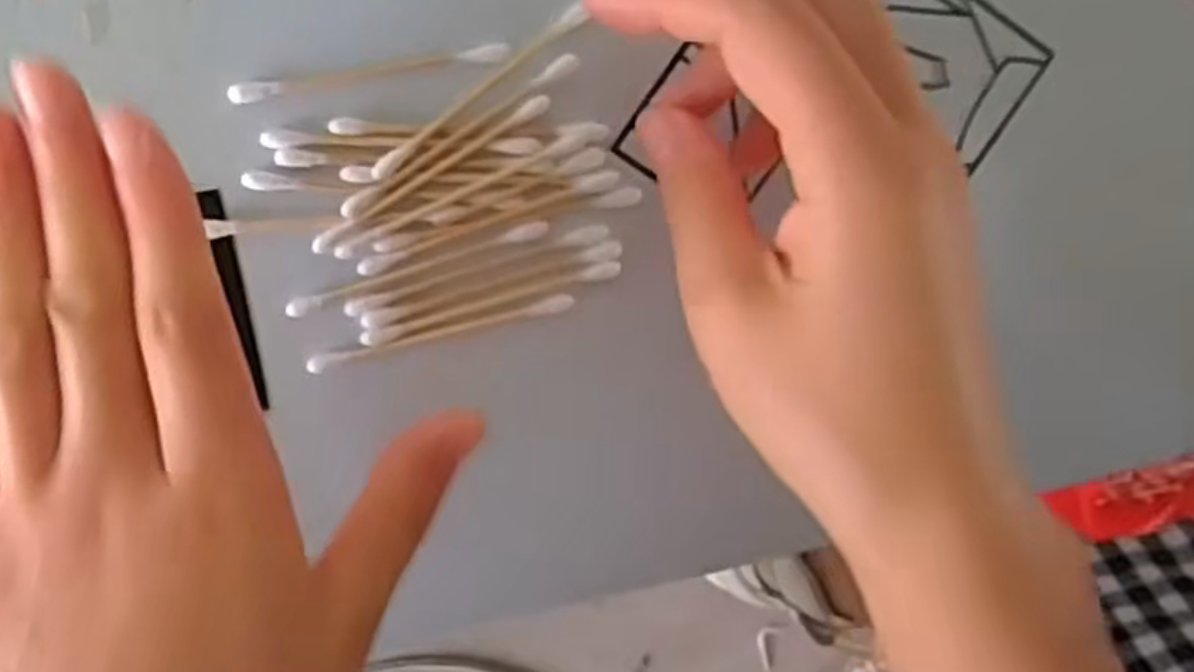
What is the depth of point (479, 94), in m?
0.27
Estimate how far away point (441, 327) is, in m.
0.28
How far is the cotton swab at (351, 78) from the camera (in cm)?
26.8
